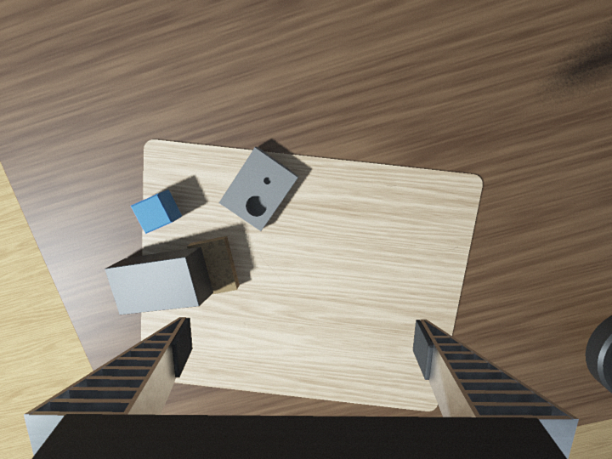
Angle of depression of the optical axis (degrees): 77°
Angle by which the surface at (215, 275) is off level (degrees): 0°
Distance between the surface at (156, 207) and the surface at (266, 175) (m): 0.10 m
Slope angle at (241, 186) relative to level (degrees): 0°
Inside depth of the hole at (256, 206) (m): 0.01 m
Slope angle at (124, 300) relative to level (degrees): 11°
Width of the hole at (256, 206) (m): 0.02 m
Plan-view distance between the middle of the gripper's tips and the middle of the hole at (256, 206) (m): 0.05 m
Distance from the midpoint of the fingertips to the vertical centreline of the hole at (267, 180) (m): 0.06 m
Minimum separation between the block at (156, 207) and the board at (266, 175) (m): 0.04 m
